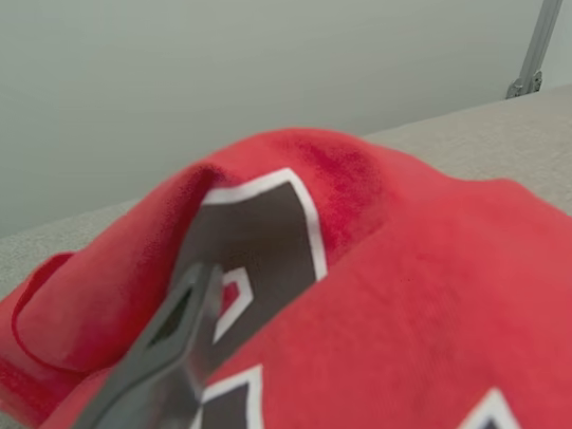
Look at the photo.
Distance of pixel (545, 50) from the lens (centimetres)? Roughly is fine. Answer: 107 cm.
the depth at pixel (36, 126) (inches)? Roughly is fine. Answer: Somewhere near 22 in.
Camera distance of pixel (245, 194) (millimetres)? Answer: Roughly 105 mm.
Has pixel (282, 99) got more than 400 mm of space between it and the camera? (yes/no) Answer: yes
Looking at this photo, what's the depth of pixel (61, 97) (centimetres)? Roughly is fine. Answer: 57 cm.
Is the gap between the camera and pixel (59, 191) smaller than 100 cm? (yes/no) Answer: yes
